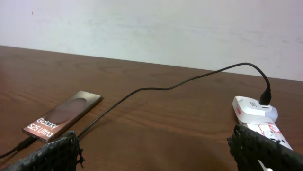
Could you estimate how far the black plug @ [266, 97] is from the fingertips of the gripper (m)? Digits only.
0.314
